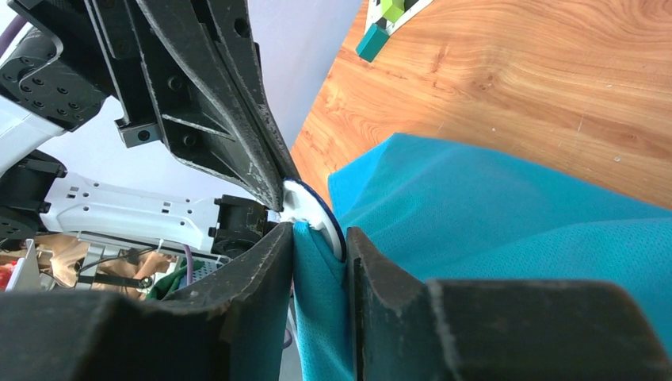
Estimate the distance between the camera and the spot at (269,75).
Options: 2.24 metres | 3.97 metres | 1.26 metres | 0.71 metres
=> 0.71 metres
Please tell me whether the spot at (456,136) or the spot at (76,22) is farther from the camera.
Options: the spot at (76,22) | the spot at (456,136)
=> the spot at (456,136)
How far from the camera would you say the spot at (439,113) is?
Options: 0.38 metres | 0.65 metres
=> 0.38 metres
In this picture, how far from the camera is the spot at (65,48)?
Options: 0.21 metres | 0.46 metres
=> 0.21 metres
I'd like the distance from the camera to the spot at (98,136).
Options: 0.66 metres | 1.23 metres
=> 0.66 metres
what depth is the spot at (425,126) at
Options: 0.77 metres | 0.39 metres | 0.10 metres | 0.20 metres
=> 0.39 metres
